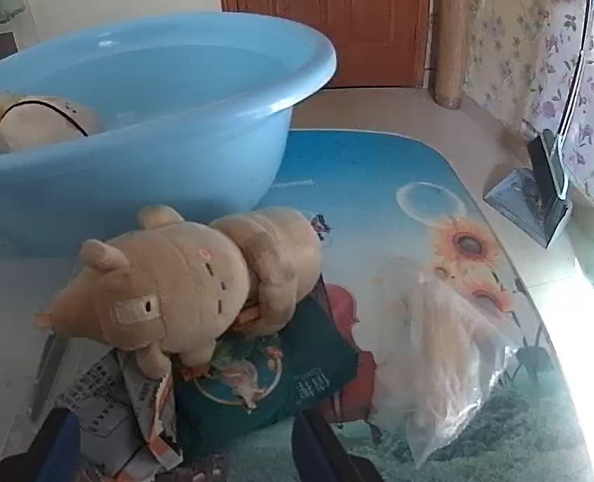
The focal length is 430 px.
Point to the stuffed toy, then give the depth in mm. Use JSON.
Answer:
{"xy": [191, 285], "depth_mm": 130}

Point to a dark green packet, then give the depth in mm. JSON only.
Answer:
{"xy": [261, 383], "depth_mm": 158}

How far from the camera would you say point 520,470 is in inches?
5.63

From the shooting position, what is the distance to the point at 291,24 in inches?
10.30

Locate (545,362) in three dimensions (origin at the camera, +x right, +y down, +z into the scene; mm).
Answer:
(128, 53, 185)

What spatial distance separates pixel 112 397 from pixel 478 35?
1.83 m

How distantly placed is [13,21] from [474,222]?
1.46 m

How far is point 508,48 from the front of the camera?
137.3cm

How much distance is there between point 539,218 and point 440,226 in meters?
1.14

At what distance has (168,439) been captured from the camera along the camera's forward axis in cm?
11.4

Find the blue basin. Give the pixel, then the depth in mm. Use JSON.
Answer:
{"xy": [120, 137], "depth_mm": 131}

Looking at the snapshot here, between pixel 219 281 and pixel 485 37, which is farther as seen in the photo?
pixel 485 37

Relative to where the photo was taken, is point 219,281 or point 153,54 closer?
point 219,281

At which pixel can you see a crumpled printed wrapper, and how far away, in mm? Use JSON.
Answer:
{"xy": [134, 419], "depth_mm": 122}

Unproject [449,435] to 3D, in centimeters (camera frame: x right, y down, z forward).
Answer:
(5.7, 6.4, 13.4)

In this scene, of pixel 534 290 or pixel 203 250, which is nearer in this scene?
pixel 203 250

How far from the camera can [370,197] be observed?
10.86 inches

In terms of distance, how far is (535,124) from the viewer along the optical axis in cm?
135.3

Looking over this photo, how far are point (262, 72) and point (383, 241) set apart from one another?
13.9 cm

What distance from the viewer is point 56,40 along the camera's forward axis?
28.4 cm

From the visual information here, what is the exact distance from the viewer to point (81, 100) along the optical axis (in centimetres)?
30.0
